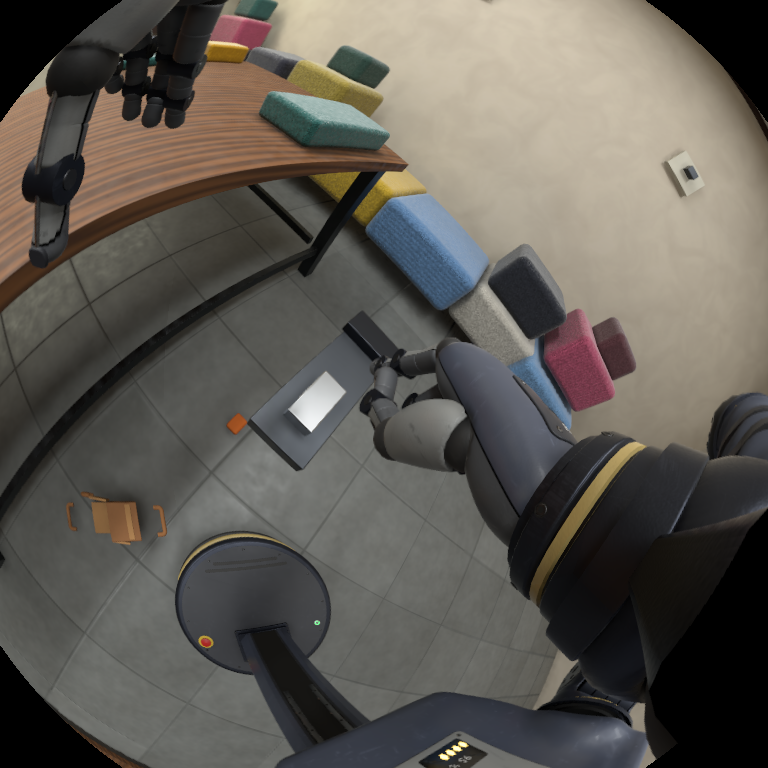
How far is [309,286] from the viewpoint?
1.532 m

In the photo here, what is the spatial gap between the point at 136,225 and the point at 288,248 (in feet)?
3.249

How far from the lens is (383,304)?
6.077 feet

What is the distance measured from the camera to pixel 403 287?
2.066 meters

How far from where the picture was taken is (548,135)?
4.329 ft

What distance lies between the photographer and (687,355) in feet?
5.335

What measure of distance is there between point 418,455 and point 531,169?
2.623 meters

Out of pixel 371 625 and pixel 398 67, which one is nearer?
pixel 371 625

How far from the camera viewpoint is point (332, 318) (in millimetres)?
1549

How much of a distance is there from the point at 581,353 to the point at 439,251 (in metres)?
1.156

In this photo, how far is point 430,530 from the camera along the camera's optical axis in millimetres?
1415

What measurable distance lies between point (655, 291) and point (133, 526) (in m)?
3.640

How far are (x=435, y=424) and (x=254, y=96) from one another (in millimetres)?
1280

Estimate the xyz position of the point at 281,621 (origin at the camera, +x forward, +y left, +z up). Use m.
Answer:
(0.632, 0.332, -0.768)

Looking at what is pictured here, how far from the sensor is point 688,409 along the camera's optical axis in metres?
1.851

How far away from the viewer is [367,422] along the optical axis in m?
1.441

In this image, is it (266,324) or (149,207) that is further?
(266,324)

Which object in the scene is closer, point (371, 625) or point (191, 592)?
point (191, 592)

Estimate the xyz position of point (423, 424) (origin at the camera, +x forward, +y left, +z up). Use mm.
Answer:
(103, -15, -15)

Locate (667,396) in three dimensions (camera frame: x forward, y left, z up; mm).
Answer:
(1977, -3170, -140)

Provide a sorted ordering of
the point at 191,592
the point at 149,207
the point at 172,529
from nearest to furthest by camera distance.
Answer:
the point at 149,207 < the point at 191,592 < the point at 172,529

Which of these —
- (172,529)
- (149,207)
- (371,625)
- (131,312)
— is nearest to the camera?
(149,207)

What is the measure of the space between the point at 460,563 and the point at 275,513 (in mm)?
1172
